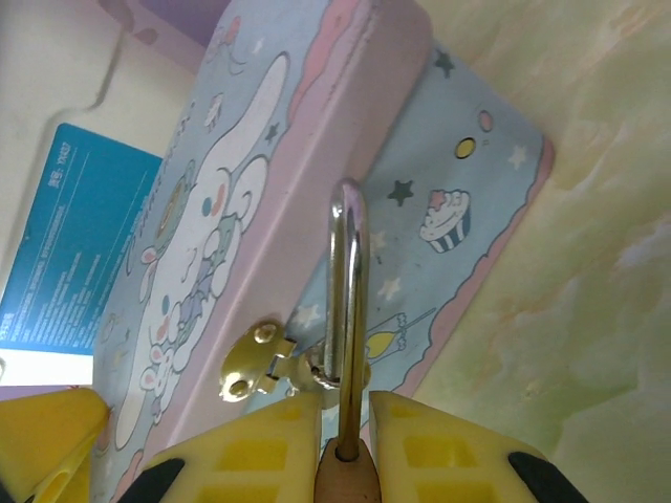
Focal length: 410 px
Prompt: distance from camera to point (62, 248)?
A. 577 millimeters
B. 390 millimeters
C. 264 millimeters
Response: C.

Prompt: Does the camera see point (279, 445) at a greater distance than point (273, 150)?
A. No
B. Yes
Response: A.

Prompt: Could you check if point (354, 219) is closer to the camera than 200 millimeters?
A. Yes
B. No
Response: A.

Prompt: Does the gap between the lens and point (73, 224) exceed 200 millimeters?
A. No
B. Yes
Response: B.

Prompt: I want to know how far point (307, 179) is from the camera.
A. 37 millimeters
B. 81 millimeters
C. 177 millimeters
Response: B.

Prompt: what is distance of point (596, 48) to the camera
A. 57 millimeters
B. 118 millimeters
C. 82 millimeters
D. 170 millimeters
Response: B.

